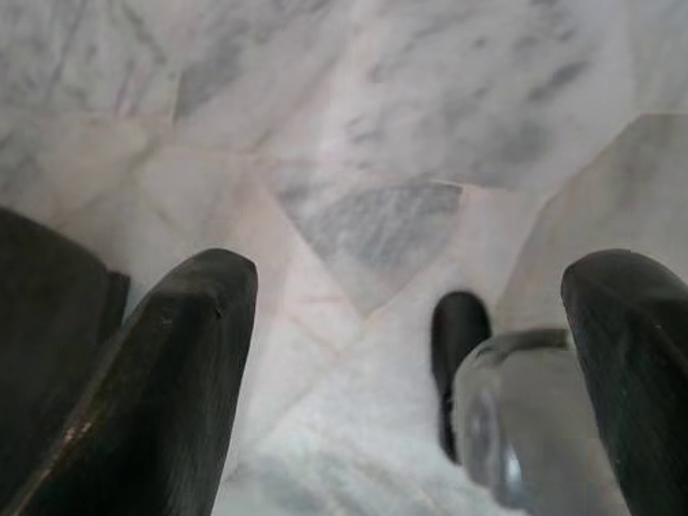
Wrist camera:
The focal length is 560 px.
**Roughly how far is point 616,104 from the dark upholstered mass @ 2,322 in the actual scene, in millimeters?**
The distance is about 640 mm.

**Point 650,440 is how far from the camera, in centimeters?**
Its depth is about 7.1 cm.

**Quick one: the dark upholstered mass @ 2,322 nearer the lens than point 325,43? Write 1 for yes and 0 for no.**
1

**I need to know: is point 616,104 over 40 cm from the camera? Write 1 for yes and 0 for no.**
1

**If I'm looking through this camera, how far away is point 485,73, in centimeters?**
Somewhere near 63.0 cm.

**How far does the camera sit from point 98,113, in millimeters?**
Somewhere near 688 mm.

